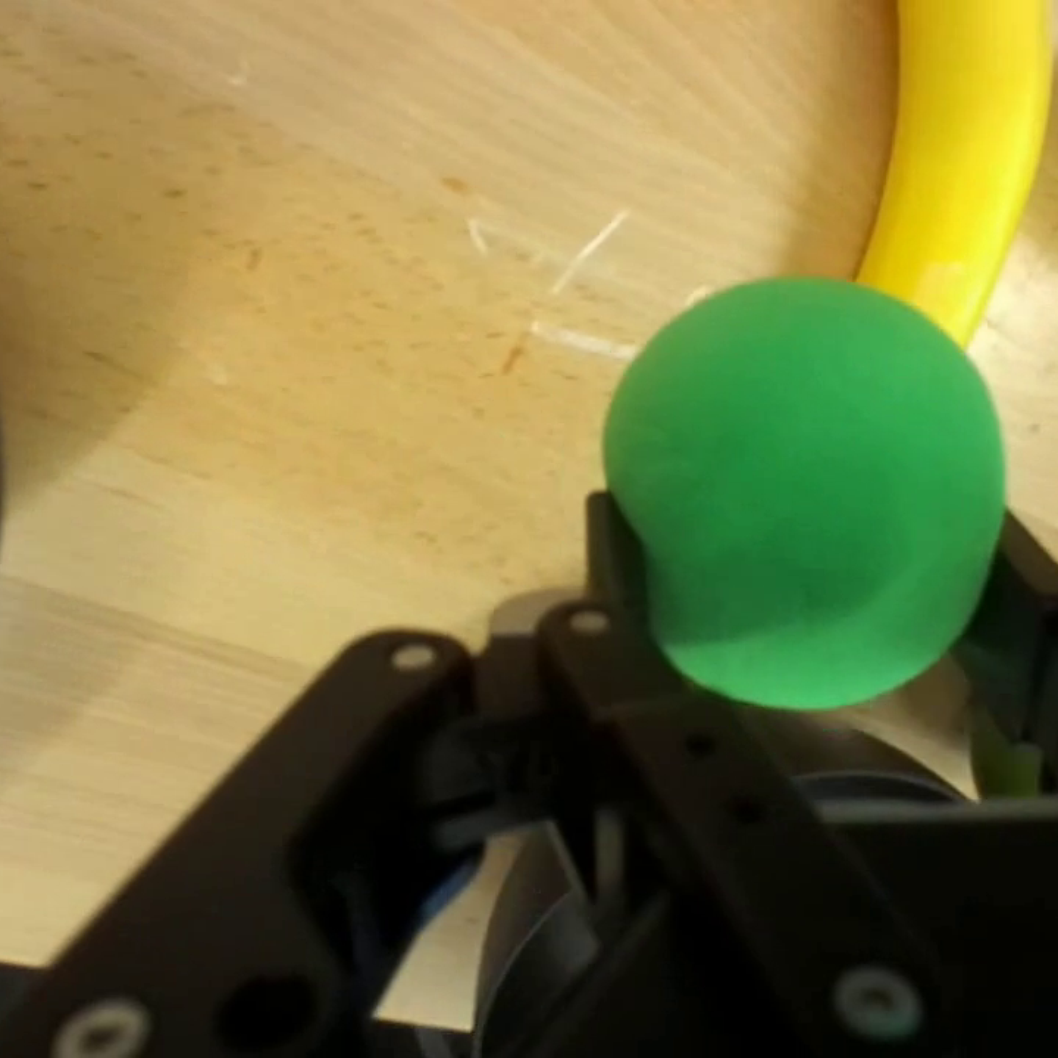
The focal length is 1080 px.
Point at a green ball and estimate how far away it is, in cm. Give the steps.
Location: (801, 438)
Opposite edges: (753, 284), (874, 694)
Size in pixels = √((874 − 753)² + (694 − 284)²) = 427 px
Physical size ≈ 6.0 cm
Depth = focal length × physical size ÷ size in pixels = 1080 × 6.0 ÷ 427 = 15.2 cm
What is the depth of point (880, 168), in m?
0.282
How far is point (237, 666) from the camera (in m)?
0.292
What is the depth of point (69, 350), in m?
0.254
